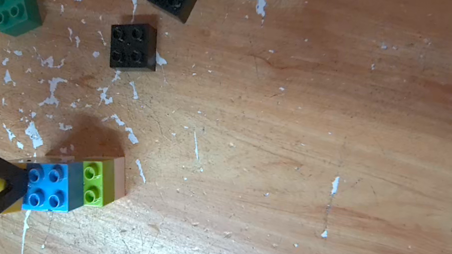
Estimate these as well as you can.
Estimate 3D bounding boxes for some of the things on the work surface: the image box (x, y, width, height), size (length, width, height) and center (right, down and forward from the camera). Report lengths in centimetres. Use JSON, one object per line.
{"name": "black toy brick", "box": [110, 24, 47, 47], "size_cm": [3.2, 3.0, 2.2], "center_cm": [-7.2, -5.7, 26.4]}

